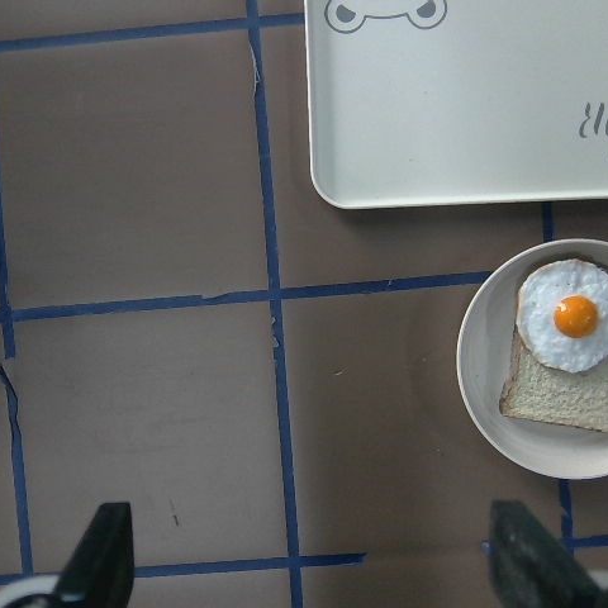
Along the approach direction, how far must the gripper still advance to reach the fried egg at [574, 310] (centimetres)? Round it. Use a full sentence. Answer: Ignoring sideways offset, the fried egg at [574, 310] is ahead of the fingertips along the tool axis by 32 centimetres.
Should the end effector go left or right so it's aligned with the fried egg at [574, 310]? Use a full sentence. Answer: To line up with the fried egg at [574, 310], the gripper must shift right.
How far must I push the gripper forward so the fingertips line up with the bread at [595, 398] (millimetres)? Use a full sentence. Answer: Along the gripper's pointing direction, the bread at [595, 398] lies ahead of the fingertips by 329 millimetres.
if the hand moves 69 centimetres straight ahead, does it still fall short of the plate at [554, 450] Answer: no
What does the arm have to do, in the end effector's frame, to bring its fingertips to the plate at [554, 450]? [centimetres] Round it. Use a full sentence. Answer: The TCP reaches the plate at [554, 450] after a tool-frame translation of 24 centimetres to the right, 10 centimetres down and 33 centimetres forward.
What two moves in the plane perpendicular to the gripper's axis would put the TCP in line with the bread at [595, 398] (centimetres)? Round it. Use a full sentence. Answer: Aligning the claw with the bread at [595, 398] in the tool frame takes 27 centimetres to the right and 6 centimetres down.
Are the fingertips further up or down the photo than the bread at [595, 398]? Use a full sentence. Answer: The fingertips are further down in the photo.
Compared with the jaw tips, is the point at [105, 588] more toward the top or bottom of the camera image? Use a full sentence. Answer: The point at [105, 588] is closer to the bottom edge than the jaw tips.
